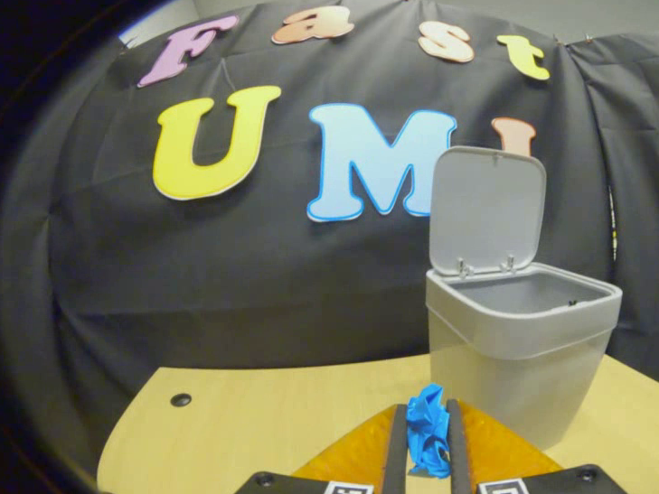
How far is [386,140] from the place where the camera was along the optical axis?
2.330ft

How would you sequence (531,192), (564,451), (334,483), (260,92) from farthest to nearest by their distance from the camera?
(260,92) > (531,192) > (564,451) > (334,483)

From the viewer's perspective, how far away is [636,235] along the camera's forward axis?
0.58 meters

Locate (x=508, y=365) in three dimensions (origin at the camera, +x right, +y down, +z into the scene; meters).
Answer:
(0.168, 0.131, 0.218)

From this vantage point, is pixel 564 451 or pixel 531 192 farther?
pixel 531 192

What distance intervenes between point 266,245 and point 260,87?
47.7 cm

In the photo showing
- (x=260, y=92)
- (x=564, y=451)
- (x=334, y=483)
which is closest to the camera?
(x=334, y=483)

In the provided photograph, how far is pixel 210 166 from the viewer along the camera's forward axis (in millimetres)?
661

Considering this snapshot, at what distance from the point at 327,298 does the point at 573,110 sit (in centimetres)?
125.2

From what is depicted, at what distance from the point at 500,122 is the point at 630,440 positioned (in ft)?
3.34

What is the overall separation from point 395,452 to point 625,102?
58.62 inches

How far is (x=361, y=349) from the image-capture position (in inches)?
29.04

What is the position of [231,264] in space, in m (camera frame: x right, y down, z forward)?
(-0.243, 0.040, 0.687)

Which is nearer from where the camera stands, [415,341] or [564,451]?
[564,451]

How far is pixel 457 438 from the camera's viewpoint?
0.08 meters

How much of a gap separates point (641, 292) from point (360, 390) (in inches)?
39.06

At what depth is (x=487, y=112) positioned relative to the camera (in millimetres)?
740

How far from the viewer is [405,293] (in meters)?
0.73

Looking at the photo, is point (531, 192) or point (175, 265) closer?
point (531, 192)

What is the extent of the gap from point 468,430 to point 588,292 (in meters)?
0.37

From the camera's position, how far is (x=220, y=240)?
67.9 centimetres

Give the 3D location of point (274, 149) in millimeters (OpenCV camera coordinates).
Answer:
(-149, -269, 673)

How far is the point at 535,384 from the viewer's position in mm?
214
